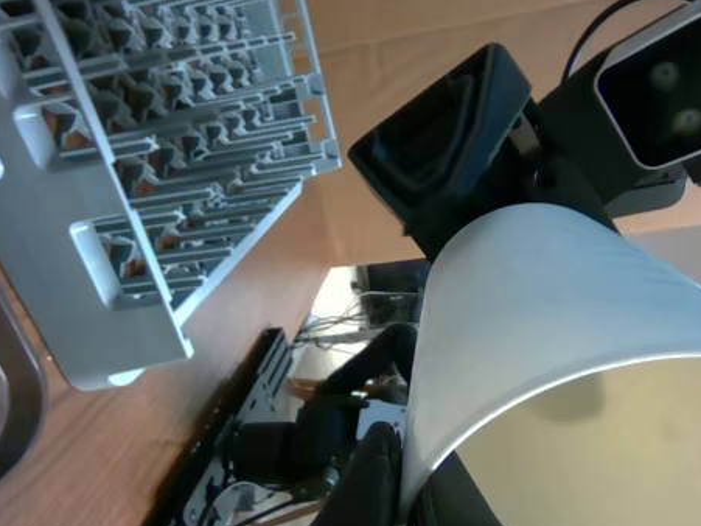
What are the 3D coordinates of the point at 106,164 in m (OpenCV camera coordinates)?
(-0.140, -0.057, 0.306)

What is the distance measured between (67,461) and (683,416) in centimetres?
40.0

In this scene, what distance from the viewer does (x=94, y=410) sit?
0.402m

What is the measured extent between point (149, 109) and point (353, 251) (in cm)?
57.1

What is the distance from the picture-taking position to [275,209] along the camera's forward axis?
0.592 meters

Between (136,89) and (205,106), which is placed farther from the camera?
(205,106)

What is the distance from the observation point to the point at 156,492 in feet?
1.495

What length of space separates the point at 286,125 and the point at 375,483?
68.5cm

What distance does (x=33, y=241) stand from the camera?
1.098 ft

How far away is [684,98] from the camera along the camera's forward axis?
16.3 centimetres

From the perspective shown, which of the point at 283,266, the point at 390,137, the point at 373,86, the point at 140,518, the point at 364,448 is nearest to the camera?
the point at 364,448

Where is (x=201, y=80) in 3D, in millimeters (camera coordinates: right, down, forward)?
(-163, -201, 575)

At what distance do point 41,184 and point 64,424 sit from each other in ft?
0.566

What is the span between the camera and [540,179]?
0.181 m

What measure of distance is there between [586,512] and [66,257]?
13.06 inches

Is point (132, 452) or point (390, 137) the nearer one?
point (390, 137)

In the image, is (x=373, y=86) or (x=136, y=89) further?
(x=373, y=86)

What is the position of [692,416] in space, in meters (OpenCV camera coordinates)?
(0.071, 0.032, 0.098)

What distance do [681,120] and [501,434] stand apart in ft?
0.427

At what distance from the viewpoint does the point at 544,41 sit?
78.0 cm

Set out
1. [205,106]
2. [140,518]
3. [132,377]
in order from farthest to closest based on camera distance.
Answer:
[205,106] → [140,518] → [132,377]

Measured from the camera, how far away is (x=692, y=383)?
0.098m

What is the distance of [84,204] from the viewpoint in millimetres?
319
